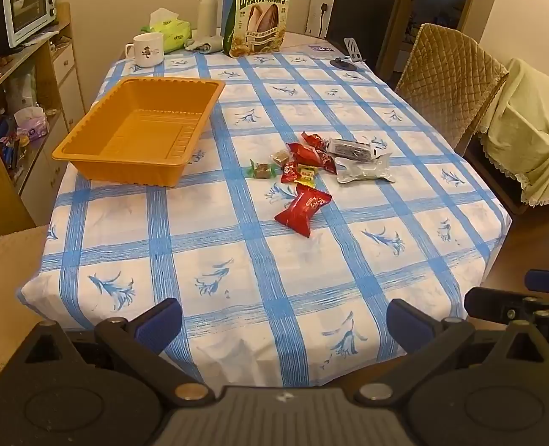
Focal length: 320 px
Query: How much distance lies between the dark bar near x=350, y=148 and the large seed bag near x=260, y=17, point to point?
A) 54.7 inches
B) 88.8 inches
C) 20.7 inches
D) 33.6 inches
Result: C) 20.7 inches
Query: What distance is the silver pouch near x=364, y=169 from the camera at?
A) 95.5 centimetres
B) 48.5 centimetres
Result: B) 48.5 centimetres
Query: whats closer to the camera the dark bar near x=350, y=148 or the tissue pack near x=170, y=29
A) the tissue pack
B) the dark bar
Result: B) the dark bar
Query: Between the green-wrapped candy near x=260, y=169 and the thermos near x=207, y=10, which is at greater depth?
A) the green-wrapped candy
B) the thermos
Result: B) the thermos
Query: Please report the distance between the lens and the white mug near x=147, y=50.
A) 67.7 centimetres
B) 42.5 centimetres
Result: A) 67.7 centimetres
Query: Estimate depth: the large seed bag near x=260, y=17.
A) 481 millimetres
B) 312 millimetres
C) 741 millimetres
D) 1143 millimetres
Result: C) 741 millimetres
